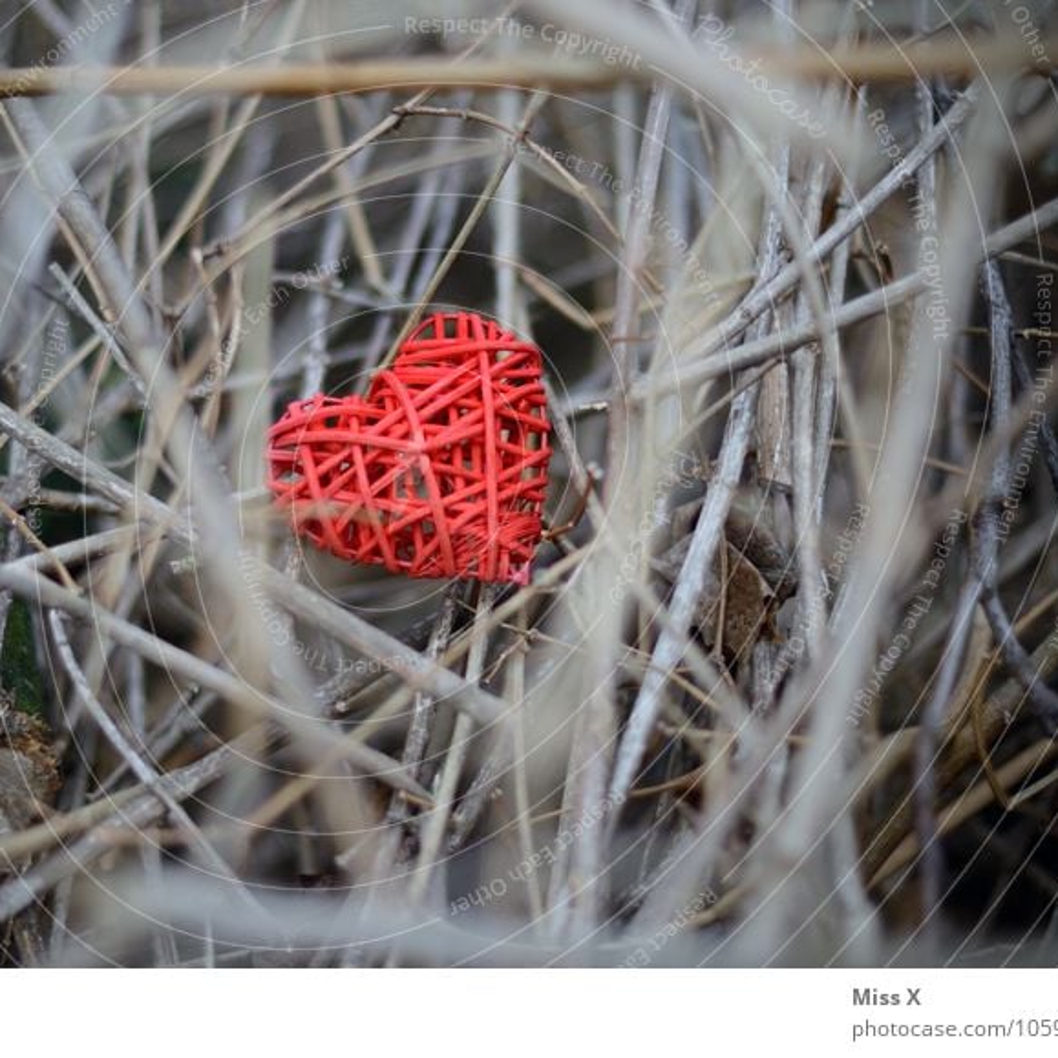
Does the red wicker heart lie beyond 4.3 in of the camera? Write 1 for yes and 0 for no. 1
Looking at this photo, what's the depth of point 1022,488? 11.5 in
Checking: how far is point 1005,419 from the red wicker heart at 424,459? 5.0 in
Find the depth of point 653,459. 11.3 in
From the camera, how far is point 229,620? 11.3 in
